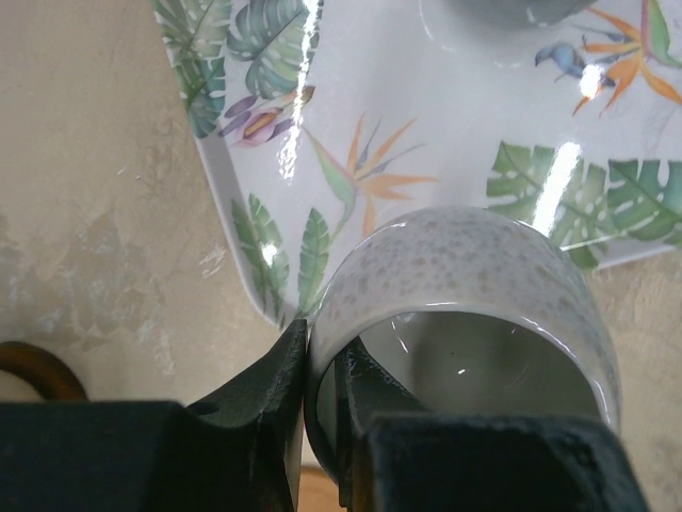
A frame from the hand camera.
Depth of the grey speckled cup near 469,277 from the viewer in millimetres? A rough figure will do. Answer: Approximately 99 millimeters.
Find the real distance, not the image one, between the leaf-patterned tray near 426,107 and the grey speckled cup near 469,277. (in millimetres) A rough figure will do. Answer: I get 164 millimeters.
300 millimeters — is the leaf-patterned tray near 426,107 closer than that to the camera? Yes or no? Answer: yes
